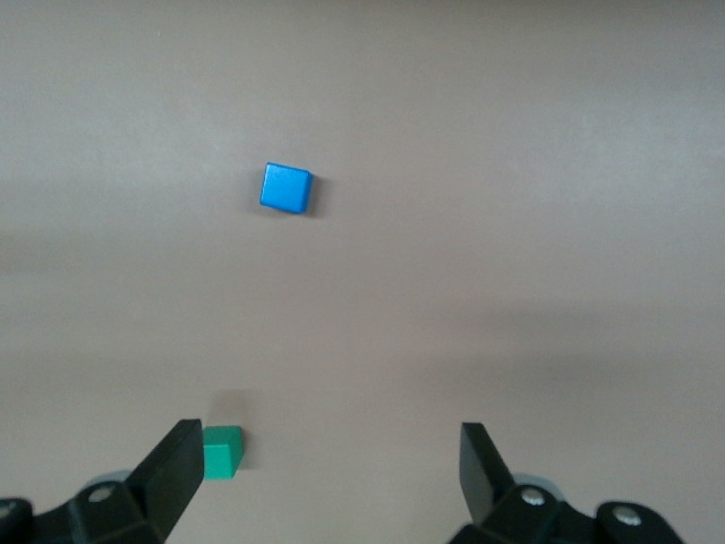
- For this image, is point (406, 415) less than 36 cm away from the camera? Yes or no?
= no
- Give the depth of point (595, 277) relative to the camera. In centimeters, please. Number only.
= 57
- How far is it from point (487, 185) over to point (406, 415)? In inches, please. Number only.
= 13
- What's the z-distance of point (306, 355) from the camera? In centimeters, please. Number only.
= 59
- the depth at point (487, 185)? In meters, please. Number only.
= 0.56
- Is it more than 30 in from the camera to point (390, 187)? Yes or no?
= no
